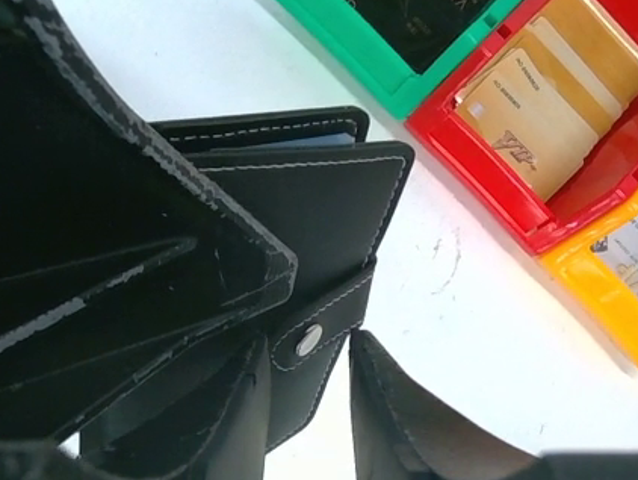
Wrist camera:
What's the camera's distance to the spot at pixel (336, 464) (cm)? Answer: 36.7 cm
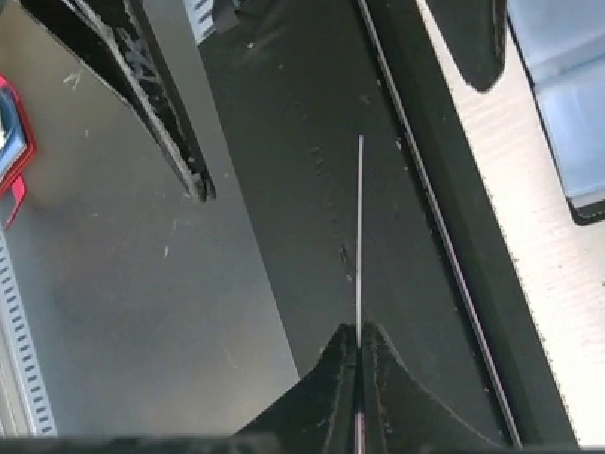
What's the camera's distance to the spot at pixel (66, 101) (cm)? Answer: 55.0 cm
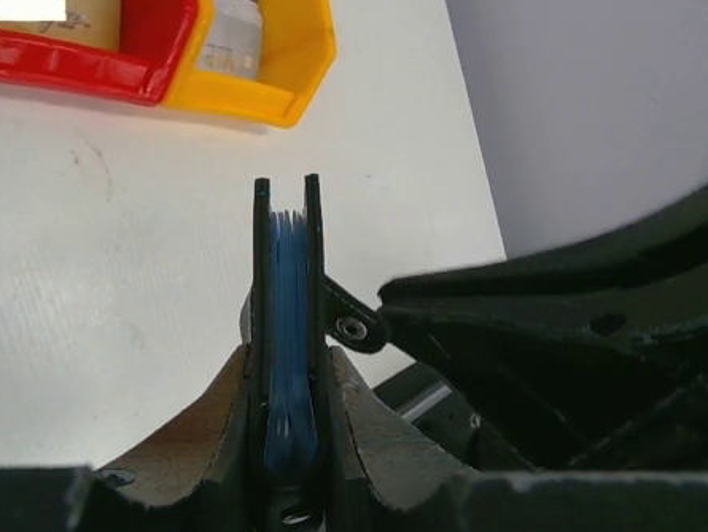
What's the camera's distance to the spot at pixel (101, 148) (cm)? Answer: 38.8 cm
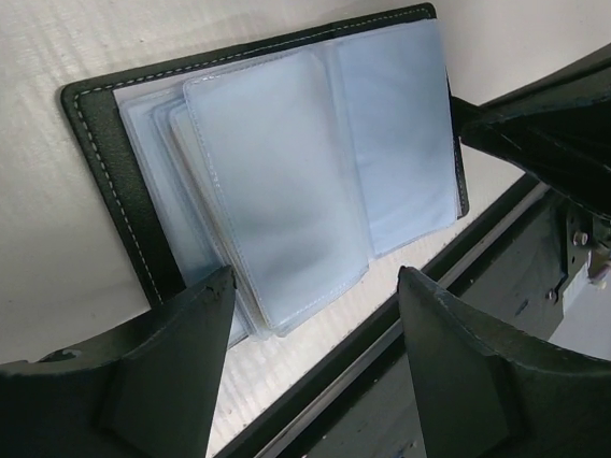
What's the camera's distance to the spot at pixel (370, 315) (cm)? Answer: 21.7 cm
